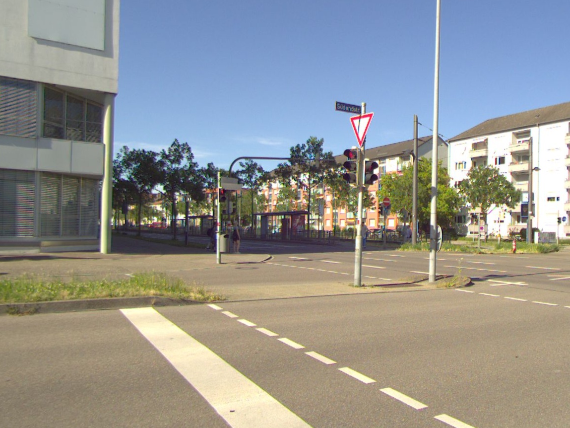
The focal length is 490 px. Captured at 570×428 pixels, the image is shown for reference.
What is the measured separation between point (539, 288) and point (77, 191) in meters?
20.2

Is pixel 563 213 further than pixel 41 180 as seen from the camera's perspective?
Yes

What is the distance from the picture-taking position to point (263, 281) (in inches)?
460

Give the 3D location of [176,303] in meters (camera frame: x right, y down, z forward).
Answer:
(-1.77, 1.43, 8.33)

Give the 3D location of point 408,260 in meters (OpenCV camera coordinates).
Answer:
(5.04, 1.83, 19.35)

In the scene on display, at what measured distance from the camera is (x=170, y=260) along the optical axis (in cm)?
1880

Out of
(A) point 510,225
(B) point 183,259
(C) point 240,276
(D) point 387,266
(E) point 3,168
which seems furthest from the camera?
(A) point 510,225

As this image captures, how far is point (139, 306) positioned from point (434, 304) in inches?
197

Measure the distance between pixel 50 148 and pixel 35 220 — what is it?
2929mm

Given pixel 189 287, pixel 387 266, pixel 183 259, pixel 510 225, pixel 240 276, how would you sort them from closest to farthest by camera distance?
pixel 189 287
pixel 240 276
pixel 387 266
pixel 183 259
pixel 510 225

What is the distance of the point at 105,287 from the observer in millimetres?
8575

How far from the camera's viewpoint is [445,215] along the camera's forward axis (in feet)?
235

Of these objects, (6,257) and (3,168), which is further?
(3,168)

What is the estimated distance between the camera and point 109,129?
2245cm

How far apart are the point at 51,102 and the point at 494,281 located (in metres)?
23.5

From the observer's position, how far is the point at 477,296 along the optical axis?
377 inches

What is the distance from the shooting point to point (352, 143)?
1135 centimetres

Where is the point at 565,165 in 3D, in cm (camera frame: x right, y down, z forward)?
(3455, -578, 5707)

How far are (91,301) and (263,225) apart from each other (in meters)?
42.6

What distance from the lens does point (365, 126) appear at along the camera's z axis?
11.3 meters

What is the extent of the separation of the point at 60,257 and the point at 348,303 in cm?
1284

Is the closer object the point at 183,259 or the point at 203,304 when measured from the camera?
the point at 203,304

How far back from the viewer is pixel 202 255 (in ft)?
70.9
